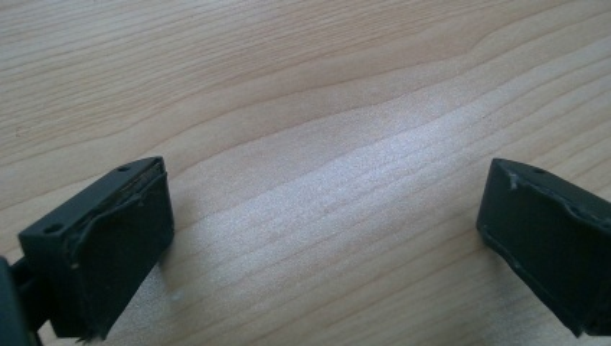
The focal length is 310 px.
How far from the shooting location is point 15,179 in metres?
0.104

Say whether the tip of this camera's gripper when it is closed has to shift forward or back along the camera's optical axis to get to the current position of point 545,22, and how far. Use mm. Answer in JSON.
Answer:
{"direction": "forward", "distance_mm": 23}

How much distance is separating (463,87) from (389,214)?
0.061 meters

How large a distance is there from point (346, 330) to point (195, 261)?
5.0 cm

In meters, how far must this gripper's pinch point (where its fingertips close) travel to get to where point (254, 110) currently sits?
0.038

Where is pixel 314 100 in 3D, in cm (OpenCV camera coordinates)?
(0.3, -2.7, 11.8)

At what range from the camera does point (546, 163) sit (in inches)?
4.34

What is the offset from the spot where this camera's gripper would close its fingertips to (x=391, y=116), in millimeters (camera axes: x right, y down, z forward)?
(22, -23, 4)

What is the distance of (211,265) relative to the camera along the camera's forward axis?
0.095 m

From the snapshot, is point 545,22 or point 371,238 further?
point 545,22

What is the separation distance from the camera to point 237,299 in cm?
9.2

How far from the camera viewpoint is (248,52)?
125 mm

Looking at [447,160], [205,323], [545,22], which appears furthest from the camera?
[545,22]

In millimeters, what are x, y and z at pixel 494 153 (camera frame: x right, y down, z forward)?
(68, -7, 111)

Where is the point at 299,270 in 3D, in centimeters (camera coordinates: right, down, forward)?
(-0.2, 3.0, 9.5)

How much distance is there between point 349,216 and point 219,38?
3.51 inches

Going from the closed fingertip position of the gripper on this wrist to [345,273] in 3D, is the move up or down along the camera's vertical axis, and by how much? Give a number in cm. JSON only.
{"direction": "down", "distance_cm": 2.9}

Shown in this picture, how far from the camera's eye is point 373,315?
0.091 m

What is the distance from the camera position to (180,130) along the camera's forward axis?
4.41 inches

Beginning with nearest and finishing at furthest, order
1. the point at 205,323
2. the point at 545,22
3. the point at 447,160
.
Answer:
the point at 205,323, the point at 447,160, the point at 545,22

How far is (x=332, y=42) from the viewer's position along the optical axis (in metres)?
0.128

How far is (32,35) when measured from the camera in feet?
0.414

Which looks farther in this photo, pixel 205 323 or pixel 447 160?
pixel 447 160

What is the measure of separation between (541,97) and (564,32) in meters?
0.039

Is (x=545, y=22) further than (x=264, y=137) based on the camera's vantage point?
Yes

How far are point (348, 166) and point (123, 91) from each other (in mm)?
89

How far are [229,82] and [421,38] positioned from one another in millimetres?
81
